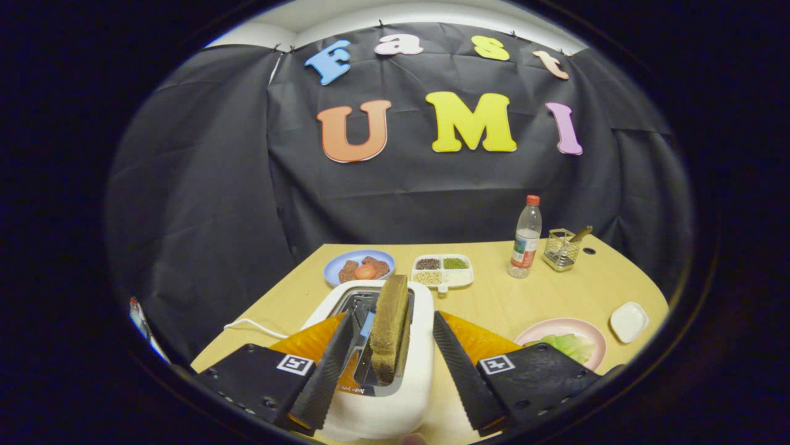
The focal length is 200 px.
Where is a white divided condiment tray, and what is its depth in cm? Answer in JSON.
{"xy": [453, 277], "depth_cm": 46.3}
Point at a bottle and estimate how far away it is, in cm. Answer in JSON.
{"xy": [531, 221], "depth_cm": 38.6}
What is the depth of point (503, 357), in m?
0.060
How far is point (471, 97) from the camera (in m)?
0.627
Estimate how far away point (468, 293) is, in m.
0.411
